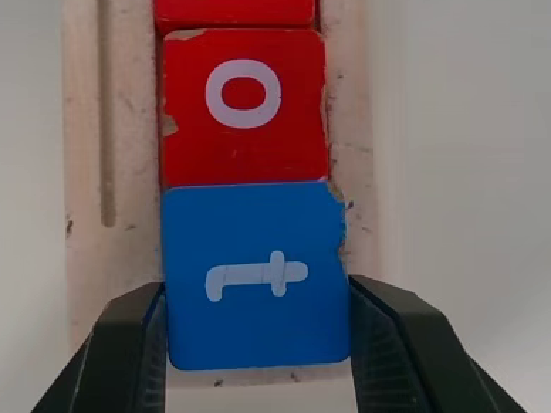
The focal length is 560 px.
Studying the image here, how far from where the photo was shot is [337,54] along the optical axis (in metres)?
0.116

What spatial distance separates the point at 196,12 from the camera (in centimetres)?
10.8

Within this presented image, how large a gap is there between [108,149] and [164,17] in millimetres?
27

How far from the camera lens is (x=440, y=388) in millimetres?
65

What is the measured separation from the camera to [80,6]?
110 mm

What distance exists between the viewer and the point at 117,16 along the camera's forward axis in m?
0.111

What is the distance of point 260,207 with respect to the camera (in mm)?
94

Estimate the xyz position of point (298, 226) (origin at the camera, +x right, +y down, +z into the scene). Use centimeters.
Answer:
(0.4, 0.3, 9.4)

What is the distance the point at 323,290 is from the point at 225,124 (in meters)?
0.036

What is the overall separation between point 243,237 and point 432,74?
55mm

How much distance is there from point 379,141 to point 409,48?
20 millimetres

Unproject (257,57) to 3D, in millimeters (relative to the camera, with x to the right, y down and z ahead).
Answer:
(-4, -28, 107)

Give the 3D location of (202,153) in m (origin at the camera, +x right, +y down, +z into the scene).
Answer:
(-0.014, -0.010, 0.103)

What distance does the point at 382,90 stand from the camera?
0.117 metres

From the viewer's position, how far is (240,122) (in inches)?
4.14

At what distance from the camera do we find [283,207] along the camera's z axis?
9.5 centimetres

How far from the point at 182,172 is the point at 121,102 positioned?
0.065ft

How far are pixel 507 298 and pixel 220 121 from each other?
6.7cm
